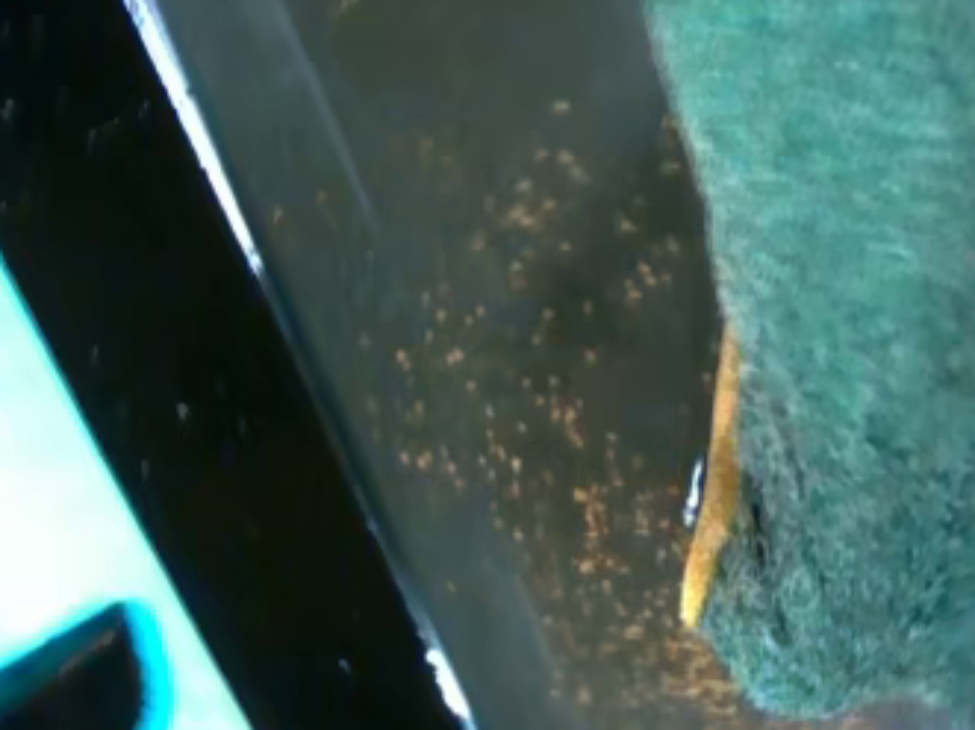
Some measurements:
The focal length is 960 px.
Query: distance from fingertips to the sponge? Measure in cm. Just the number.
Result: 6.8
